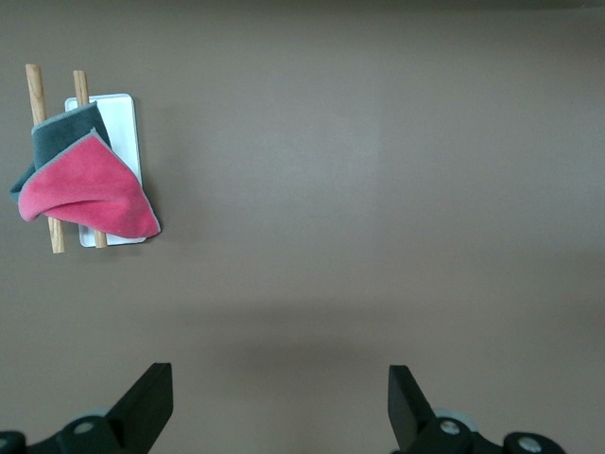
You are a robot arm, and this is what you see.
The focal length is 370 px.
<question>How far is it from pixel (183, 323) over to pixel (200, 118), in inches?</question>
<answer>About 13.2 inches, straight-line.</answer>
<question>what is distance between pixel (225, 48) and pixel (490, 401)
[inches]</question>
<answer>I get 28.8 inches.</answer>
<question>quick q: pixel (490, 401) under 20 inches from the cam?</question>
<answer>no</answer>
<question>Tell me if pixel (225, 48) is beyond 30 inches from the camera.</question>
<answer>no</answer>
